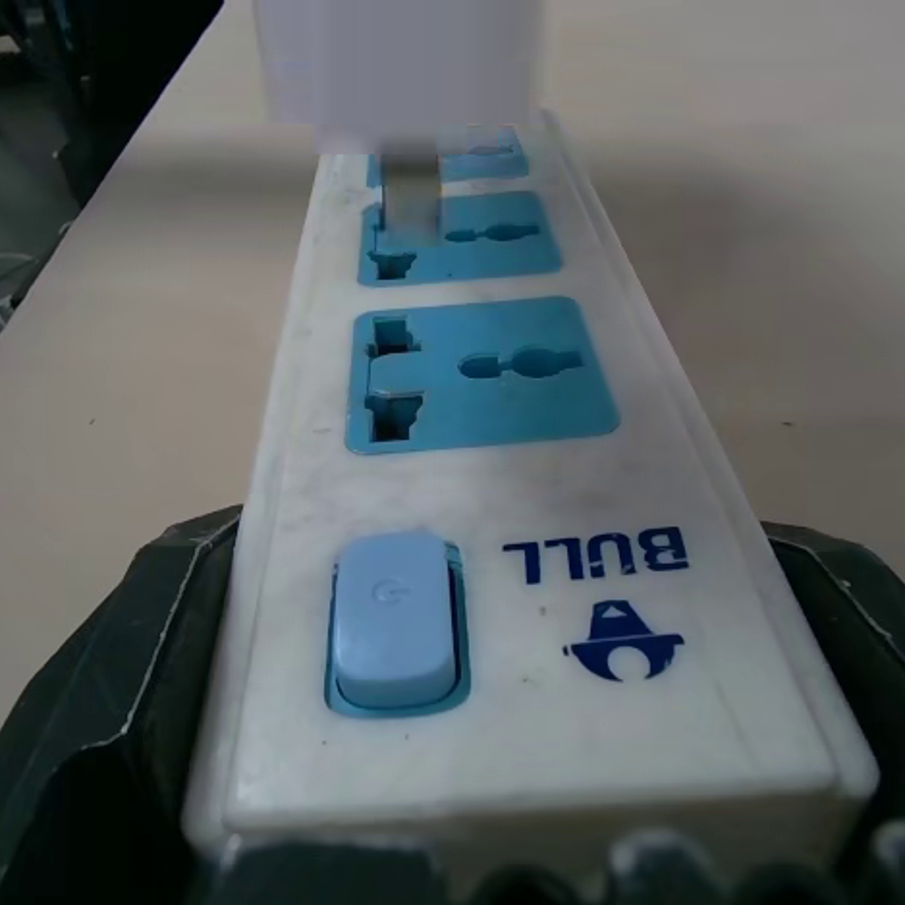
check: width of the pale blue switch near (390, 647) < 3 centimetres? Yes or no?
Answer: Yes.
